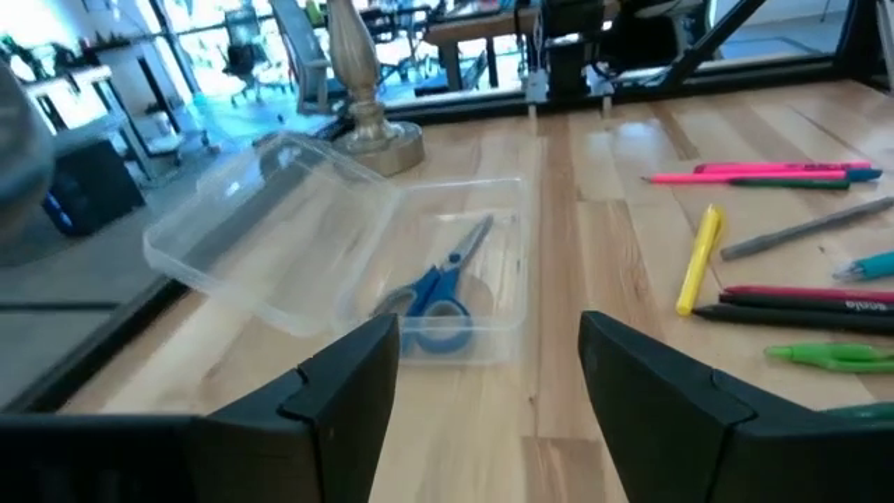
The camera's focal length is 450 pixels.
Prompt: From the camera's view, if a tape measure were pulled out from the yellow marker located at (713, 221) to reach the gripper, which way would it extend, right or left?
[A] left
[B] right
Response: A

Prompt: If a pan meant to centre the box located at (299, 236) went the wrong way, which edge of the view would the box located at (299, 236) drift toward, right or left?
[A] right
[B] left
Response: B

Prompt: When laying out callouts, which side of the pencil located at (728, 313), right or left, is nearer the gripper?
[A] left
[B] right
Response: A

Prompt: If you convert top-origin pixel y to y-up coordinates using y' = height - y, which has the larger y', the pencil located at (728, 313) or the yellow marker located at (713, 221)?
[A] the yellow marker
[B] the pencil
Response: A

